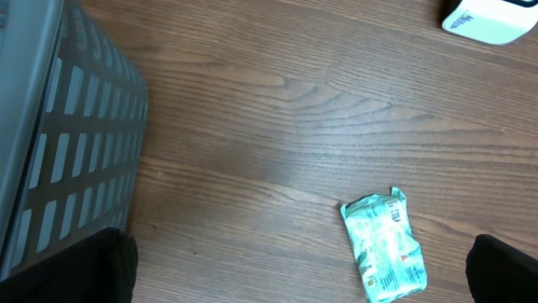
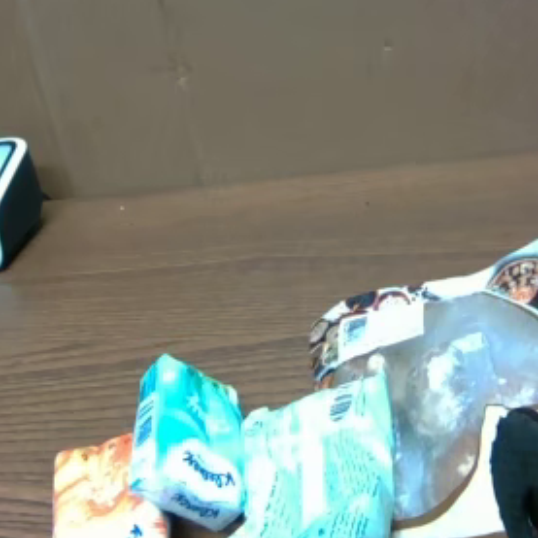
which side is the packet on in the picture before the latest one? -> right
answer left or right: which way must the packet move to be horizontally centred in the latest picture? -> right
